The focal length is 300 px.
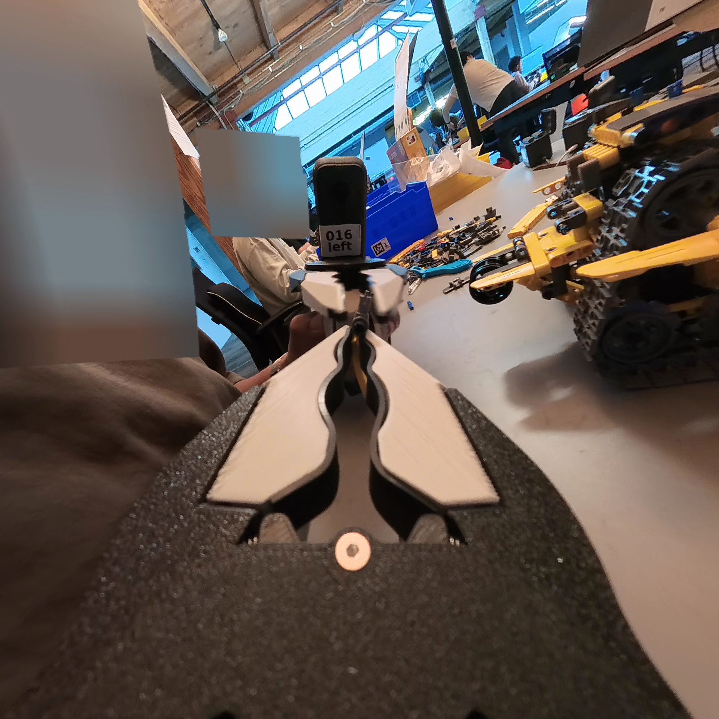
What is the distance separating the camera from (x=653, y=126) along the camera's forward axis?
0.13 m

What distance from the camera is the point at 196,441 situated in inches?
3.04

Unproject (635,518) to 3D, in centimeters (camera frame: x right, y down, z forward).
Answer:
(11.8, 6.8, 12.8)

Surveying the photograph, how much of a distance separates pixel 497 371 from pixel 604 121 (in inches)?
6.54

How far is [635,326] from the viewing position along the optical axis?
0.17 m

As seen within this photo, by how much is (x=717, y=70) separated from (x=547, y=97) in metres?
0.84

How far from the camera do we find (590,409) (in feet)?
0.58

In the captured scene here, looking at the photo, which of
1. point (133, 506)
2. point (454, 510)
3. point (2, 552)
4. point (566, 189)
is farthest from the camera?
point (566, 189)

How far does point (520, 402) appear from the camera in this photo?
20.5cm

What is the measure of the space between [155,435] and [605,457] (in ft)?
0.98

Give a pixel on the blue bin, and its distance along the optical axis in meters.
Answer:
[400,218], 0.670 meters

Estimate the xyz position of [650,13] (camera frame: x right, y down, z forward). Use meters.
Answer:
(0.278, -0.330, 0.288)

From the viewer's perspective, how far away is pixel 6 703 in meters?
0.11

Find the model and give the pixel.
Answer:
[642,272]

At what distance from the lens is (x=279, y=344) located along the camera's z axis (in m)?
1.29

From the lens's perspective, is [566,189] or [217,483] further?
[566,189]

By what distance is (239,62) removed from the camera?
188.04 inches

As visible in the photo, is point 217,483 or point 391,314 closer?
point 217,483

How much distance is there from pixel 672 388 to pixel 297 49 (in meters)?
7.05
